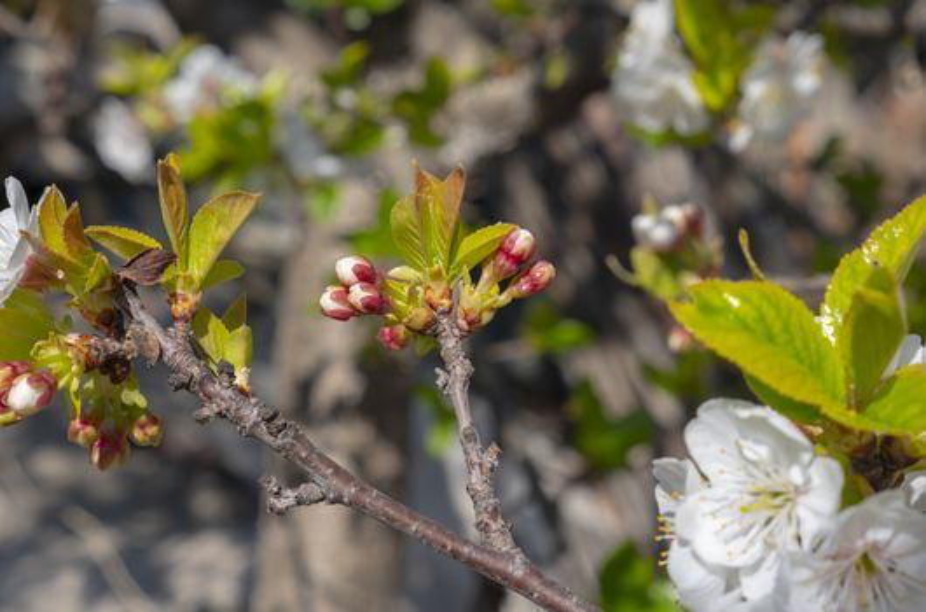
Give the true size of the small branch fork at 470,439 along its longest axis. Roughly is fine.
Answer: approximately 4 cm
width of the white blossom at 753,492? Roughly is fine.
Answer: approximately 3 cm
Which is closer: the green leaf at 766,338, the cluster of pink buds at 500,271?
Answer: the green leaf
